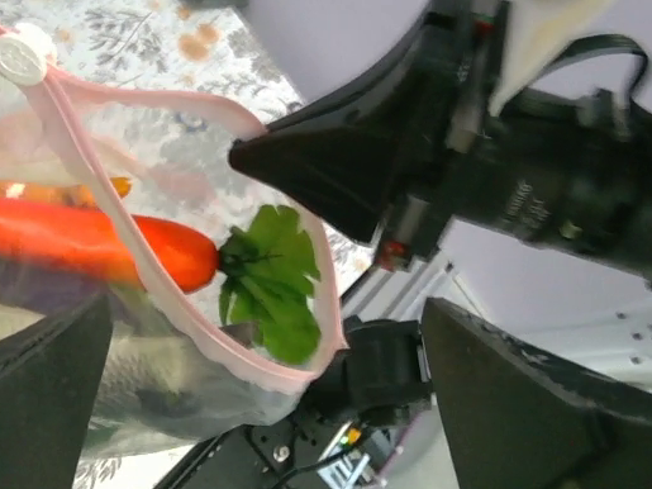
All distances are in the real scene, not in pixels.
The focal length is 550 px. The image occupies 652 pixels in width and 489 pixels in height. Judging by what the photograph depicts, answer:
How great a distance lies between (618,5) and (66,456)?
0.635 meters

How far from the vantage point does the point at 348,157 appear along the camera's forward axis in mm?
222

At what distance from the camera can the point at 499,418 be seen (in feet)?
0.339

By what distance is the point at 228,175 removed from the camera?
0.890 feet

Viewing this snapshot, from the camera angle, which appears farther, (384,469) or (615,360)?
(384,469)

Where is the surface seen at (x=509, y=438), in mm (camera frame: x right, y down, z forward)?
(32, 34, 99)

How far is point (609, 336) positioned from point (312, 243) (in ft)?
0.960

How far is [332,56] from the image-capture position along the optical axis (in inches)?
29.11

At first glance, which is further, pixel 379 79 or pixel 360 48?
pixel 360 48

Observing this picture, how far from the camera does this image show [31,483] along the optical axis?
0.096 metres

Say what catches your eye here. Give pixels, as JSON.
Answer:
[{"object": "zipper", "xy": [151, 95]}]

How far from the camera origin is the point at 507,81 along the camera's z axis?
0.570ft

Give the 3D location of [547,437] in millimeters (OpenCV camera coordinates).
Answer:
(33, 29, 86)

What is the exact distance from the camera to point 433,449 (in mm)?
636

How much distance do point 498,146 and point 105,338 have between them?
0.144 metres

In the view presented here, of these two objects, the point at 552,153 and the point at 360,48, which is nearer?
the point at 552,153

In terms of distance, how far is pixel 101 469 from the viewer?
0.410 meters

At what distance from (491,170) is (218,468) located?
1.248ft
